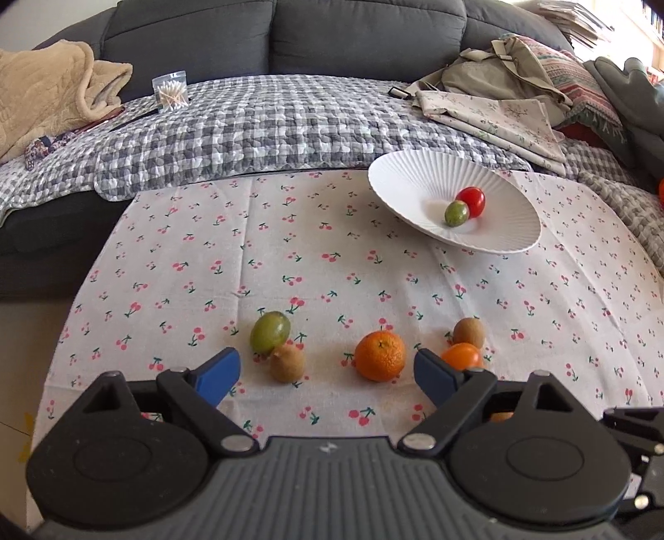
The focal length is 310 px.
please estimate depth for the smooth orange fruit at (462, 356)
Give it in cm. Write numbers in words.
twenty centimetres
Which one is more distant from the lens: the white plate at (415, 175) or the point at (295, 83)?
the point at (295, 83)
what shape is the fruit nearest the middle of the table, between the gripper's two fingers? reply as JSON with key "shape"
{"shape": "round"}
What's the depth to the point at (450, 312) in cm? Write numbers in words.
twenty-six centimetres
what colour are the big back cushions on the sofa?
They're dark grey.
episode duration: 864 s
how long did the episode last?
The episode lasted 864 s.
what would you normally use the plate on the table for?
It's normally used for holding or serving food.
